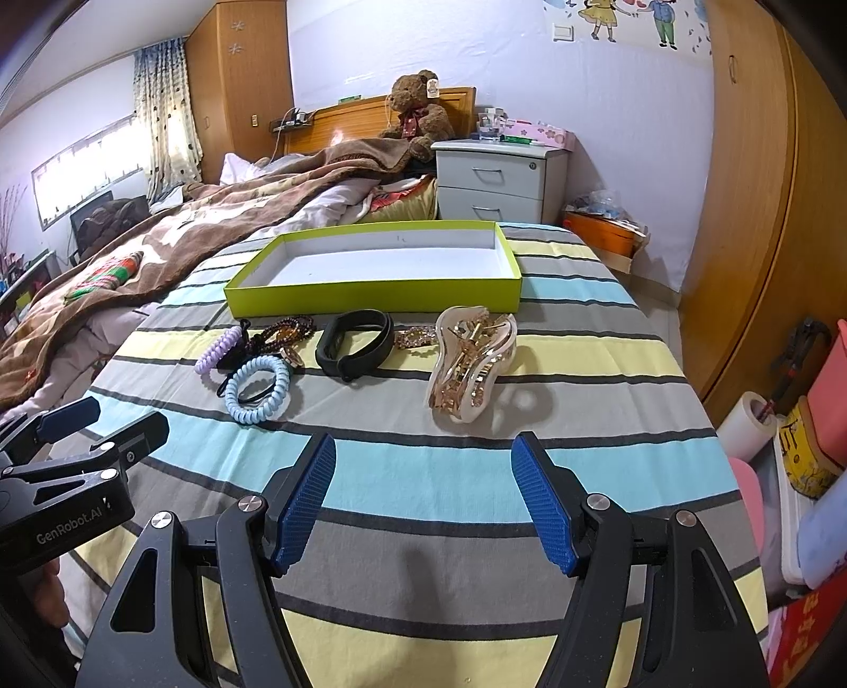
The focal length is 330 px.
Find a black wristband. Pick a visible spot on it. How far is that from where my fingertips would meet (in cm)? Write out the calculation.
Where the fingertips would meet: pixel (423, 445), depth ~ 12.9 cm
Black wristband: pixel (351, 366), depth ~ 21.3 cm
Forward = object depth - fingertip depth = 21.3 - 12.9 = 8.4 cm
Right of the fingertips ~ -4.7 cm
Down from the fingertips ~ -2.9 cm
Distance = sqrt(forward**2 + right**2 + down**2) = sqrt(8.4**2 + (-4.7)**2 + (-2.9)**2) = 10.1 cm
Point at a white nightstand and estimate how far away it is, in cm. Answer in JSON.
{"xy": [501, 182], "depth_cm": 92.8}
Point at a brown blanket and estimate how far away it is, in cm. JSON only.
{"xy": [189, 233], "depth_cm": 70.9}
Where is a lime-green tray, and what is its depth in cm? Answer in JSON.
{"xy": [377, 266], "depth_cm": 34.7}
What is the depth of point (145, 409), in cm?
19.9
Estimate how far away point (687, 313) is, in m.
0.955
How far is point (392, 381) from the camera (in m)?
0.217
